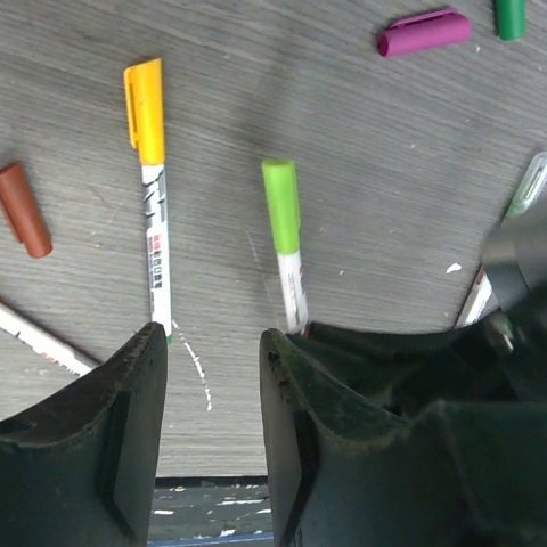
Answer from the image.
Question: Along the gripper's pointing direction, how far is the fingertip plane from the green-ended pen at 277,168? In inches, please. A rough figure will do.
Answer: The green-ended pen at 277,168: 3 in.

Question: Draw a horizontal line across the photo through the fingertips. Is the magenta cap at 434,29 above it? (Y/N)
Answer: Y.

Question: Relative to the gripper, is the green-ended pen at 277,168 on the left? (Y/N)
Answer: N

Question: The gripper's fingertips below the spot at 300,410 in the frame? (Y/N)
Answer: N.

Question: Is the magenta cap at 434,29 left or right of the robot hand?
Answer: Right, judging by the image.

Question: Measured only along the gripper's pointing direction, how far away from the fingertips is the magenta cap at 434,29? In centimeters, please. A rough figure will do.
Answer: That'd be 14 cm.

